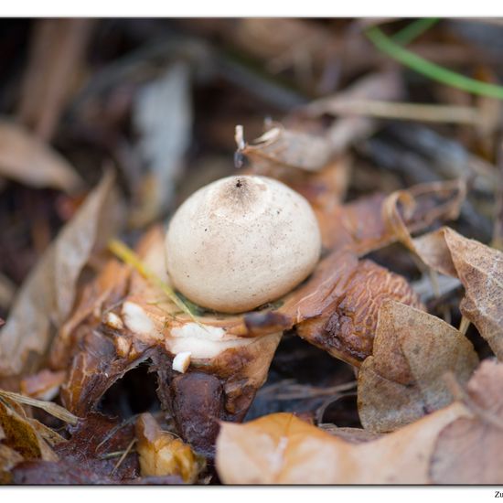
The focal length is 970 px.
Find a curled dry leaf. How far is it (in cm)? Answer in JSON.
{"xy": [327, 453], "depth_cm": 12.0}
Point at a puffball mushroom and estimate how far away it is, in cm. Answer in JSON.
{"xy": [240, 243], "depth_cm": 13.1}
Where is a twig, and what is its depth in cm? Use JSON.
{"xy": [123, 456], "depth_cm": 13.3}
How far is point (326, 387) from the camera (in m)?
0.144
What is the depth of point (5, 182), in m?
0.196
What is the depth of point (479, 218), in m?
0.169
